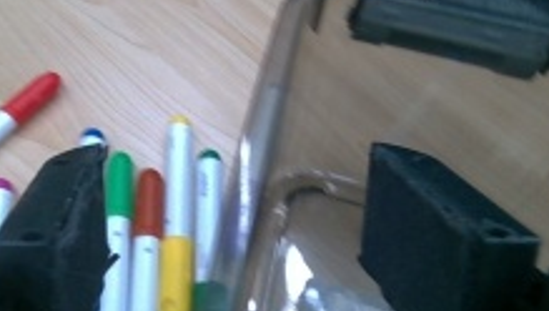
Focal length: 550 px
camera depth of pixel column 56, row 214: 72 millimetres
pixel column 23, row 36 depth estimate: 379 millimetres
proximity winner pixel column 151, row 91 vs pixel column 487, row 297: pixel column 487, row 297
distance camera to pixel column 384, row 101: 316 millimetres
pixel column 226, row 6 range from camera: 440 millimetres
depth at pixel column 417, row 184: 88 millimetres
